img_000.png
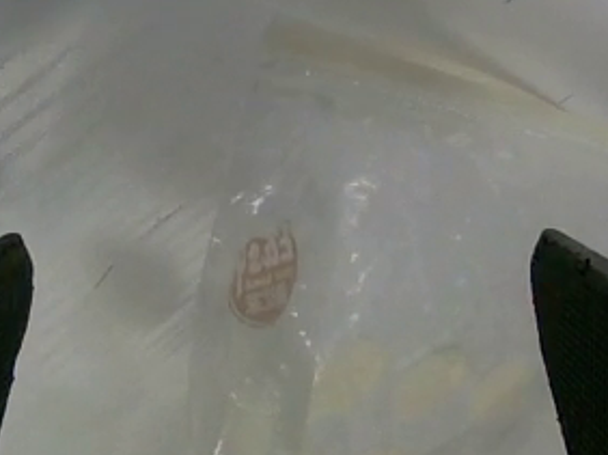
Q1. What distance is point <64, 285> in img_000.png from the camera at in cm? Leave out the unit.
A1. 17.8

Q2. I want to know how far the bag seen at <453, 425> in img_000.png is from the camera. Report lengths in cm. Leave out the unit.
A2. 30.6

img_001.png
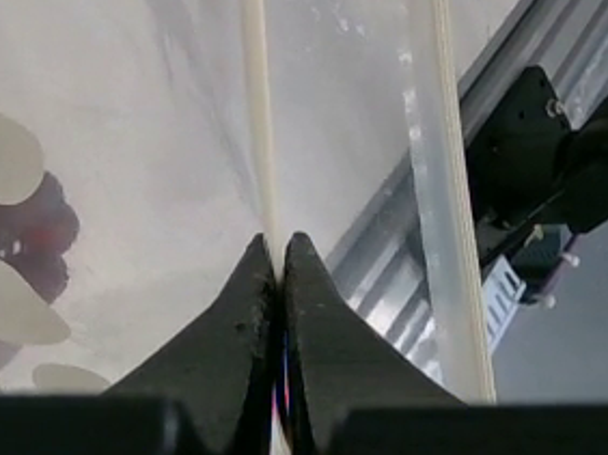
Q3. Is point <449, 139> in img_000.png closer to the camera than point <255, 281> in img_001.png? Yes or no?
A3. no

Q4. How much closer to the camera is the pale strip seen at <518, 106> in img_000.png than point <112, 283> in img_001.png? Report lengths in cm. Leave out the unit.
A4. 16.8

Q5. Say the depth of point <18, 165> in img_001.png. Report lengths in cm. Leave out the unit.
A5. 35.7

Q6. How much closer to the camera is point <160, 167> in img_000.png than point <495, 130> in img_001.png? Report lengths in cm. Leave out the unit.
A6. 41.4

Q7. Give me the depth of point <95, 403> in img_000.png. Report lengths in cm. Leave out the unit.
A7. 20.3

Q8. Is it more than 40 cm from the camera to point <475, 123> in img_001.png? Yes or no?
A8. yes

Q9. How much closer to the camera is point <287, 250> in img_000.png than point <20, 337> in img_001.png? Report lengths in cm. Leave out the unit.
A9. 15.4

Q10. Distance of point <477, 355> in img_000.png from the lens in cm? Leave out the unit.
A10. 28.7

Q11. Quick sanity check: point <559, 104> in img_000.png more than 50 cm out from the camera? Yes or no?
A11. no

